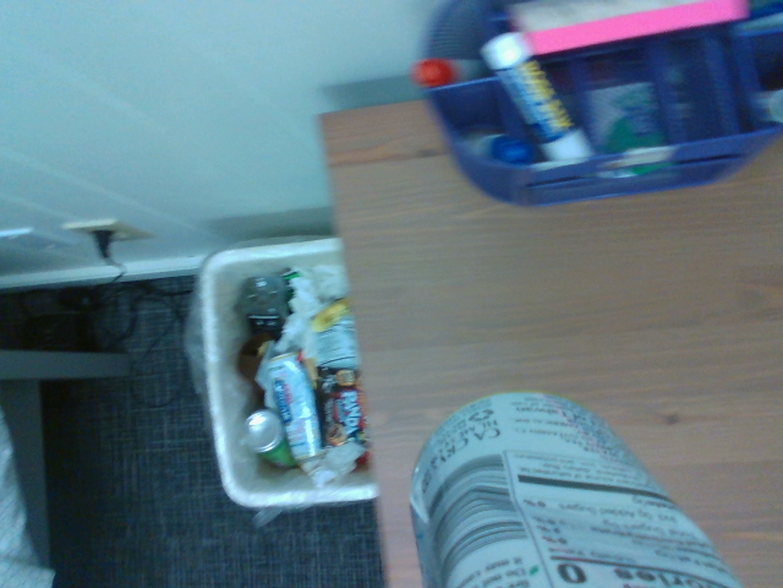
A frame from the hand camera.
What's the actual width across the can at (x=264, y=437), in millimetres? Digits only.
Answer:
52
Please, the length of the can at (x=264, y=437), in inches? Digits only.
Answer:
3.2
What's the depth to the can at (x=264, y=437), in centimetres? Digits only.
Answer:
107.0
